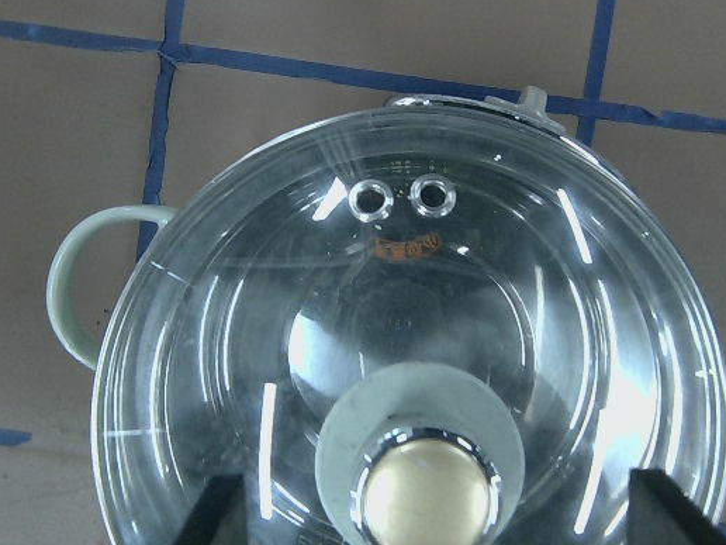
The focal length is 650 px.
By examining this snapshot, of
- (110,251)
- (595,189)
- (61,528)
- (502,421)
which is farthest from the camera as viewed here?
(61,528)

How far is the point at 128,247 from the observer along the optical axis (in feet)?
1.13

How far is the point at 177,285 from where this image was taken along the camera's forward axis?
224 millimetres

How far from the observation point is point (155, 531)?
0.23 meters

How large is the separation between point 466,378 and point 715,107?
0.23 meters

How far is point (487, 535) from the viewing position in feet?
0.52

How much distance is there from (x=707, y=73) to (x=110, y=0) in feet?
0.99

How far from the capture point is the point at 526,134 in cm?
20.3

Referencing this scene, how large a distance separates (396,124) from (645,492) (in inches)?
4.95

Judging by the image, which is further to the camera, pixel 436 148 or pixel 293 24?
pixel 293 24

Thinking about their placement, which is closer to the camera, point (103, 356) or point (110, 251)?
point (103, 356)

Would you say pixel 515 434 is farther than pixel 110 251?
No

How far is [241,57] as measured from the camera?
327 millimetres

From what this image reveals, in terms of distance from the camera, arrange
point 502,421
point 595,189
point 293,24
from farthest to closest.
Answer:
1. point 293,24
2. point 595,189
3. point 502,421

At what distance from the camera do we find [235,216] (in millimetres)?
219

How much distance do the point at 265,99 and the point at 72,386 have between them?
185 mm

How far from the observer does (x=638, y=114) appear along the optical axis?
12.84 inches

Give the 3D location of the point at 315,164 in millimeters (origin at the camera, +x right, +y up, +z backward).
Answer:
(-15, 35, -214)

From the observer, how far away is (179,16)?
32.5 centimetres

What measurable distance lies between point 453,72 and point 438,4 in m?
0.03

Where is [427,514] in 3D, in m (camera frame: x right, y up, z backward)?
(0.015, -0.058, -0.158)

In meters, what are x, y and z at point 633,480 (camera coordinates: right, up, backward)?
(0.059, -0.045, -0.141)

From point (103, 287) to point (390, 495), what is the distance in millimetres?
242
